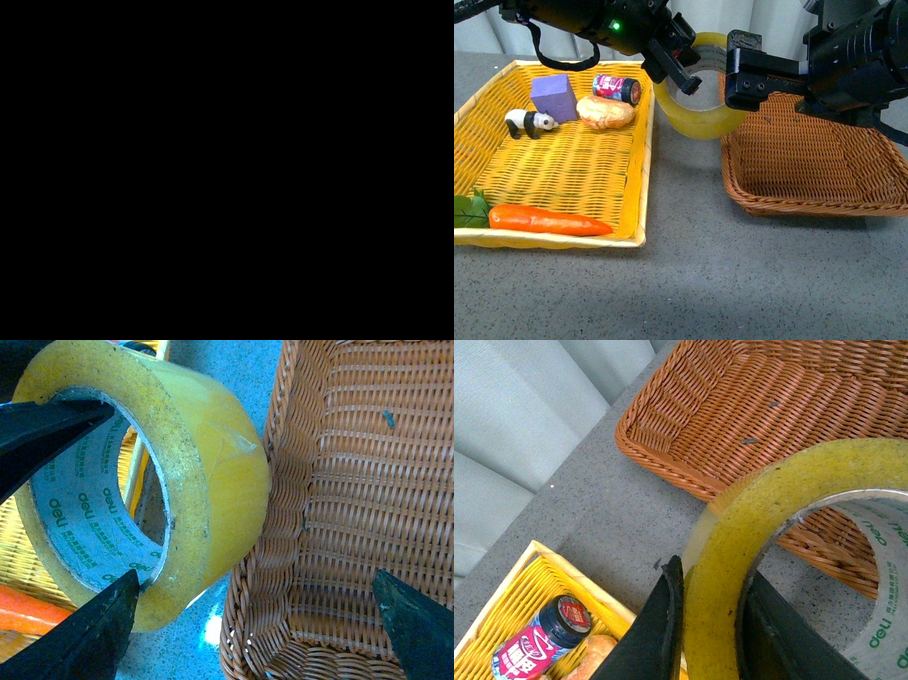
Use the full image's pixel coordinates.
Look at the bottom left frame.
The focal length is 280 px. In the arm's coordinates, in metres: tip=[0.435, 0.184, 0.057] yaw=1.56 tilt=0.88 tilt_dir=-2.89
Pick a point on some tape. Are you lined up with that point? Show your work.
Tape: pixel (206, 475)
Going straight down, the gripper lands at: (288, 594)
Error right in the image ~ -0.006 m
Error up in the image ~ 0.027 m
Image right, in the arm's axes = (cos(yaw), sin(yaw)) = (cos(1.56), sin(1.56)) = (0.011, 1.000)
Image up, in the arm's axes = (-sin(yaw), cos(yaw)) = (-1.000, 0.011)
Move = error right * image right + error up * image up = -0.006 * (0.011, 1.000) + 0.027 * (-1.000, 0.011) = (-0.027, -0.006) m
Target = tip + move = (0.435, 0.184) + (-0.027, -0.006) = (0.408, 0.178) m
Distance to move = sqrt((-0.027)**2 + (-0.006)**2) = 0.028 m
Lined up (within 0.02 m)? 0.028 >= 0.02, so no
